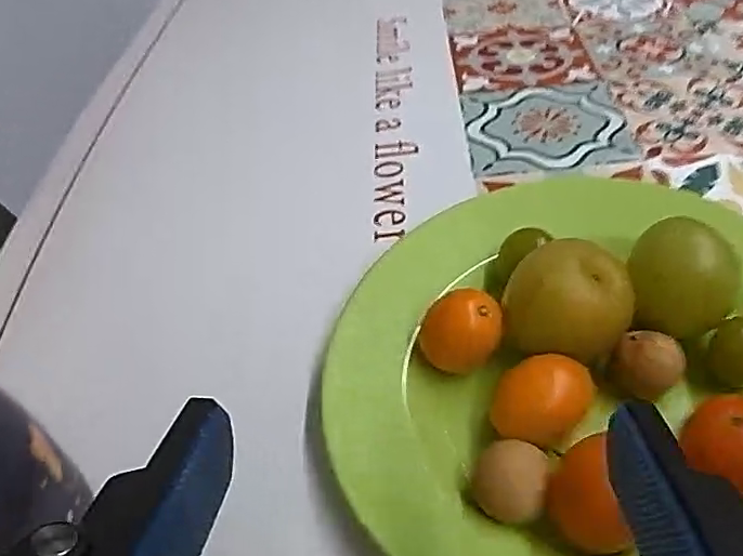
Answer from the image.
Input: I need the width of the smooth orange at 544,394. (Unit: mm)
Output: 33 millimetres
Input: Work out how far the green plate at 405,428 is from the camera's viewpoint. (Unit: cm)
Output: 23.7 centimetres
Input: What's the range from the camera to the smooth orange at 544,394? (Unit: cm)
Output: 22.0 centimetres
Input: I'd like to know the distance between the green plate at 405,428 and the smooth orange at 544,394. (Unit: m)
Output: 0.053 metres
